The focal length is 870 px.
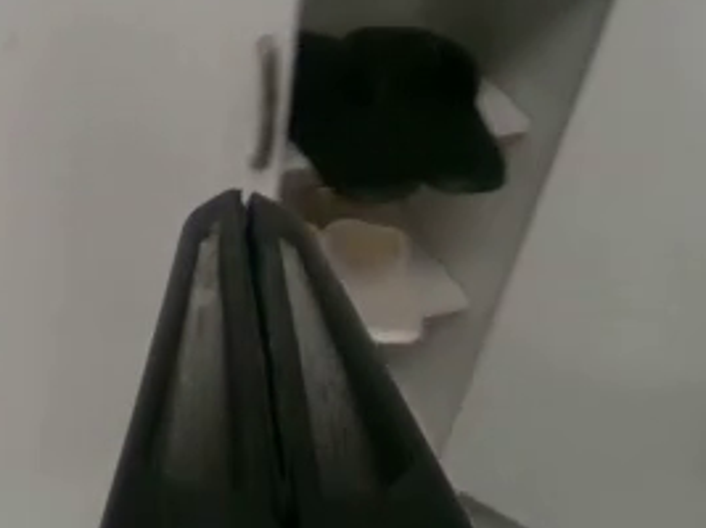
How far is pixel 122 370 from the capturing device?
562mm

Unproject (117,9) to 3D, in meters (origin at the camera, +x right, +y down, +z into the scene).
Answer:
(-0.109, -0.118, 0.389)

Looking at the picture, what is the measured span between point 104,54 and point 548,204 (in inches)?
13.88

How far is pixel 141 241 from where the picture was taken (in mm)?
492

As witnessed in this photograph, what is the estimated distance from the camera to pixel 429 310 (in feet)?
2.578

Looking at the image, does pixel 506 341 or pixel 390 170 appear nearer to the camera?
pixel 390 170

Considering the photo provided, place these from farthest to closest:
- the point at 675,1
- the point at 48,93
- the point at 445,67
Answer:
the point at 445,67 > the point at 675,1 > the point at 48,93

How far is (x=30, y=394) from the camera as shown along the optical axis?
537 millimetres

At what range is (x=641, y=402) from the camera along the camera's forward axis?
27.82 inches

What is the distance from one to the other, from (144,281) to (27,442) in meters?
0.160

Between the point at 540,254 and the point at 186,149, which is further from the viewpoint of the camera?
the point at 540,254

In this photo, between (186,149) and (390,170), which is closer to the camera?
(186,149)

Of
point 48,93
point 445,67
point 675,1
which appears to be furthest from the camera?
point 445,67

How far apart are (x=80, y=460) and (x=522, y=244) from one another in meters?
0.362

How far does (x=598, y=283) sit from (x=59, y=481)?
0.417 meters

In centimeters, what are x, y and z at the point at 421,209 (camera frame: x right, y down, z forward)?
(5.9, -5.1, 84.2)

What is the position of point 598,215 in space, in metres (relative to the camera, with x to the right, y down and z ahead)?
(0.161, -0.033, 0.634)

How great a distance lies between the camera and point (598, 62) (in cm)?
57.0

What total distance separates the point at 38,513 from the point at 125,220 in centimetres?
29.0

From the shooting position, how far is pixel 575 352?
0.710 metres

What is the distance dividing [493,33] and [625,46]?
151mm

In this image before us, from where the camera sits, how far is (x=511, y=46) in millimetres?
670

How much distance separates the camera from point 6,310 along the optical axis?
480 millimetres
